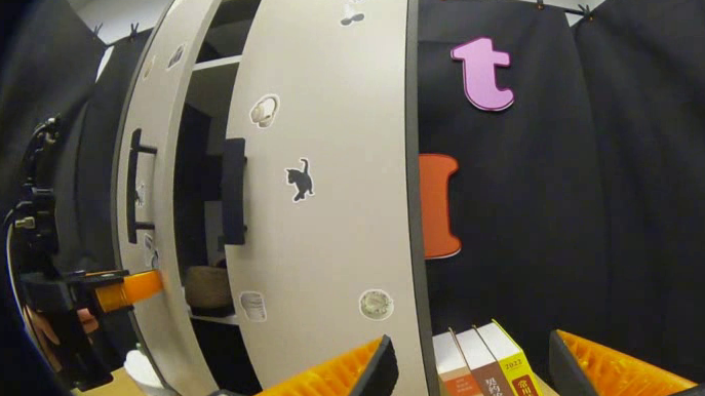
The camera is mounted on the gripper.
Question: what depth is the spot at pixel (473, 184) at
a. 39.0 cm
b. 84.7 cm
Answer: b

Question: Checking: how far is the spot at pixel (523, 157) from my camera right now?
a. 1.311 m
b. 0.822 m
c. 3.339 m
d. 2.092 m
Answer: b

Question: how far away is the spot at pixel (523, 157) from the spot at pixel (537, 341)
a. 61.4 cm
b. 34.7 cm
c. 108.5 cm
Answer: a

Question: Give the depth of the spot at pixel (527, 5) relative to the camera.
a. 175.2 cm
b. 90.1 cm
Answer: b

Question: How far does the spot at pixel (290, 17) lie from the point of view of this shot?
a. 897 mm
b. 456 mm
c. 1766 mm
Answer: b

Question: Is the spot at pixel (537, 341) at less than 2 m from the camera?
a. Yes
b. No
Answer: a

